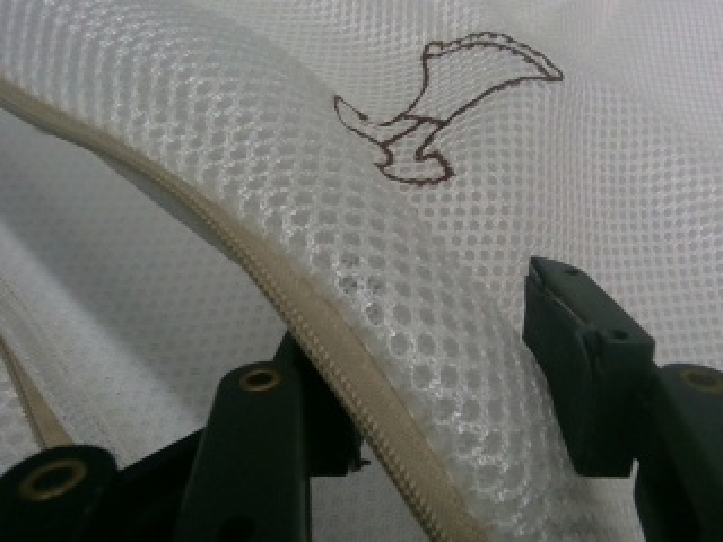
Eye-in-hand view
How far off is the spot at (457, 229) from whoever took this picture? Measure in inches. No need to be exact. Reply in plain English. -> Around 6 inches.
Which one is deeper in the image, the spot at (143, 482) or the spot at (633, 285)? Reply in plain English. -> The spot at (633, 285) is further.
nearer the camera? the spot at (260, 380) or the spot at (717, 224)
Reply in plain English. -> The spot at (260, 380) is nearer.
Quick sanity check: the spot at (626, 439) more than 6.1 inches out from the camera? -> no
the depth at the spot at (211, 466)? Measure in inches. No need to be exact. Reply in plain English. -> Its depth is about 2 inches.
